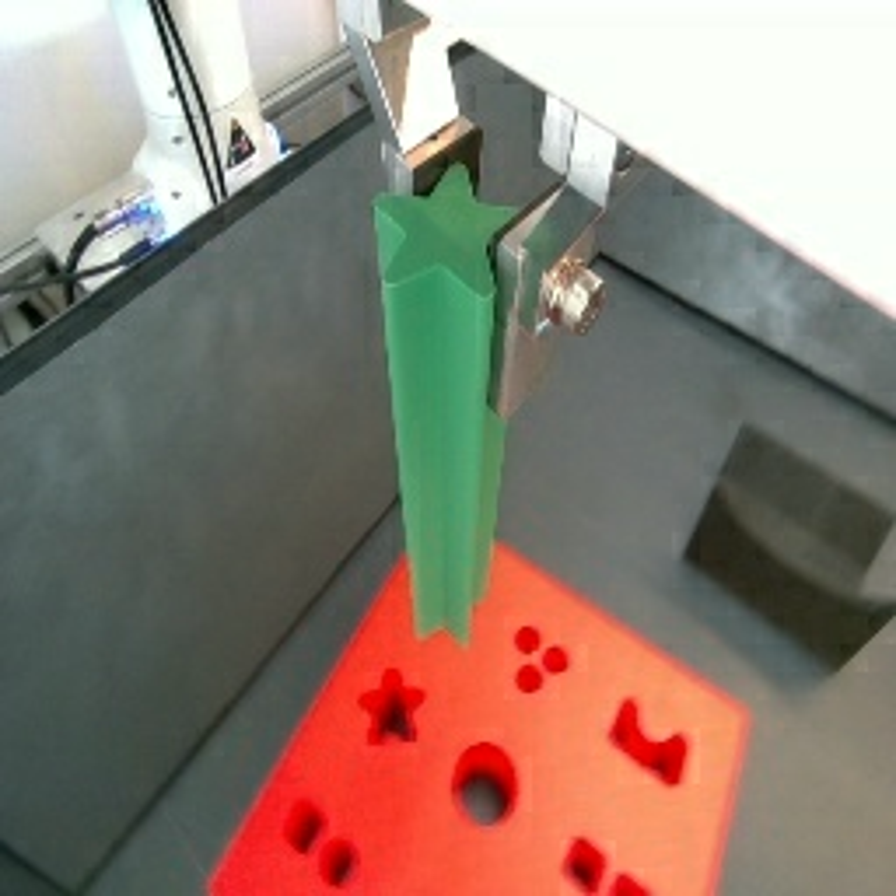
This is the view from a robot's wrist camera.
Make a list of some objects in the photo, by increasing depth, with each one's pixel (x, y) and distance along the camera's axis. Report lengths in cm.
red board with holes: [558, 750], 32.8 cm
dark gray curved block: [785, 533], 44.8 cm

